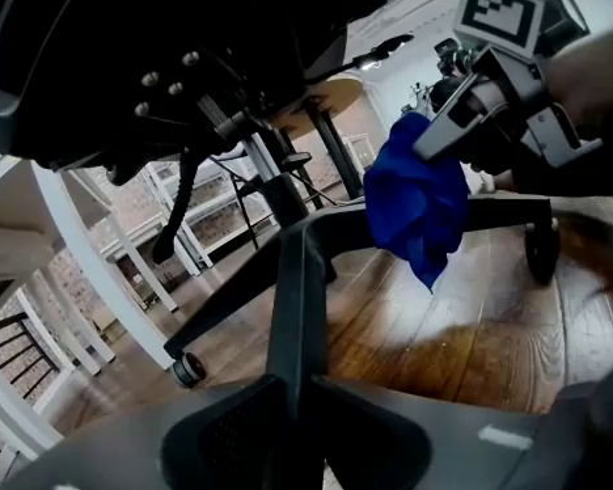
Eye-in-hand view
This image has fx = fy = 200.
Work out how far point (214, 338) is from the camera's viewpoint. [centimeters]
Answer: Estimated at 43.4 centimeters.
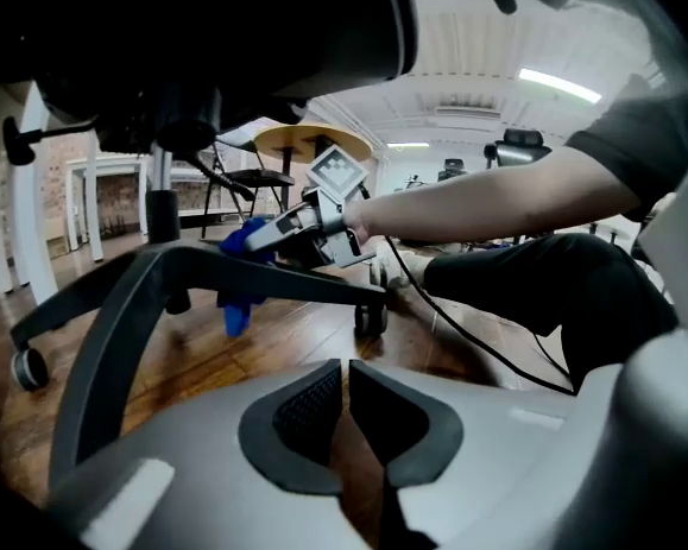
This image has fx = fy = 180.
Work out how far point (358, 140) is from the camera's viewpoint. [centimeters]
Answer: Estimated at 107.5 centimeters.
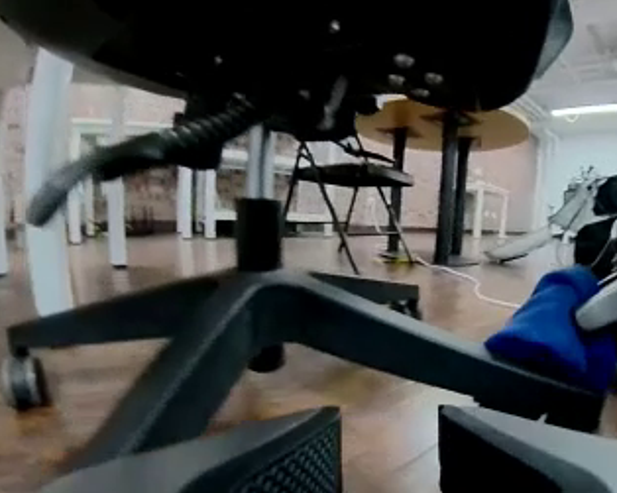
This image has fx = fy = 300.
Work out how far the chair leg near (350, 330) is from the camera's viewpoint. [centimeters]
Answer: Estimated at 24.2 centimeters.
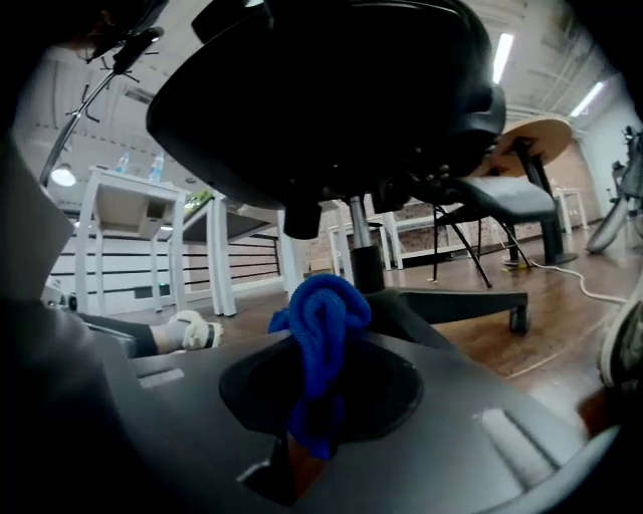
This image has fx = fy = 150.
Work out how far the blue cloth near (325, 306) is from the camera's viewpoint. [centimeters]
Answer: Estimated at 8.6 centimeters.
